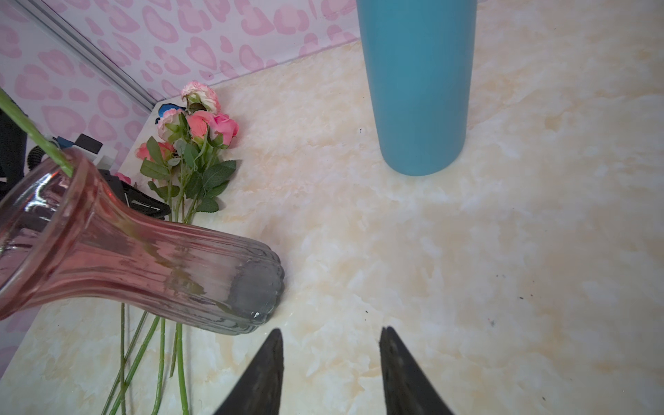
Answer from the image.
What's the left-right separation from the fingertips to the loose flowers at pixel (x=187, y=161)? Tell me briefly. It's 25.2 cm to the left.
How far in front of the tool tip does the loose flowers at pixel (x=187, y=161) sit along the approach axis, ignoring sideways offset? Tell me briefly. That'd be 35.1 cm.
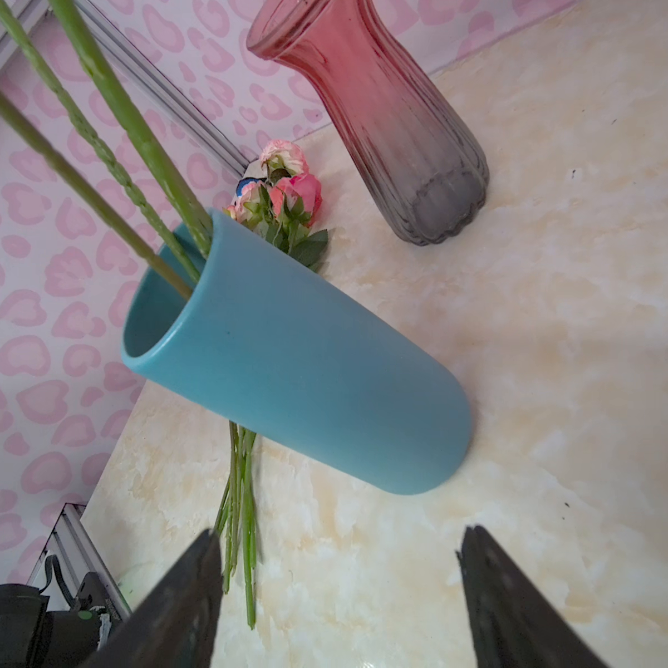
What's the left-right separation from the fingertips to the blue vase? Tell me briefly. It's 1.5 cm to the left.
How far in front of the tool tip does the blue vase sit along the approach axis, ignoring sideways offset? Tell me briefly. That'd be 7.9 cm.
